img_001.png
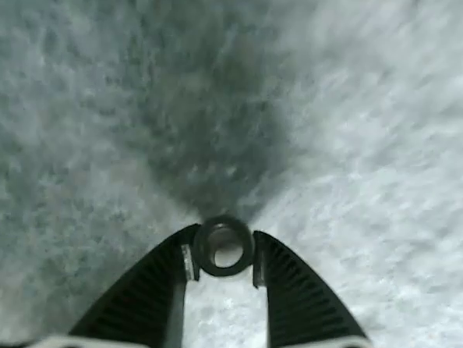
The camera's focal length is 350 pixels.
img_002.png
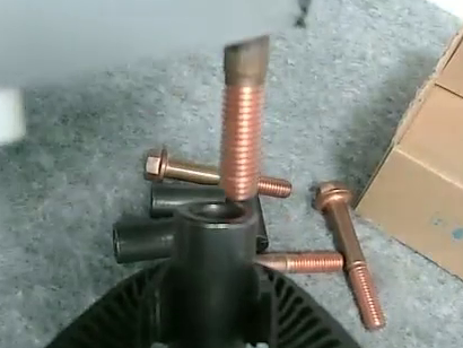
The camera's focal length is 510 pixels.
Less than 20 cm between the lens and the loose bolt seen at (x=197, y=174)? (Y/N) N.
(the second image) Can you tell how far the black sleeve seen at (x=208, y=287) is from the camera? 10.4 cm.
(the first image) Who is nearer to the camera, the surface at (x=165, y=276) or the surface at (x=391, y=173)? The surface at (x=165, y=276).
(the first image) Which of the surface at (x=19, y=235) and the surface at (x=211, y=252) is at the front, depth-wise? The surface at (x=211, y=252).
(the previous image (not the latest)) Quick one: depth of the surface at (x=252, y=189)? 13.3 cm.
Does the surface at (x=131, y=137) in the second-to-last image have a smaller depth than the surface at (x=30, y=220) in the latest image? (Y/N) Y.
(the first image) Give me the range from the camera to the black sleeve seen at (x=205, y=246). 10.8 cm.
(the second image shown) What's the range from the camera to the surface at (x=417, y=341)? 22.1 cm.
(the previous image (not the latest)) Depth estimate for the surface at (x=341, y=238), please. 14.1 cm.
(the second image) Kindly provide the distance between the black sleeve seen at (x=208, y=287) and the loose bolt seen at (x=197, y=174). 14.7 cm.
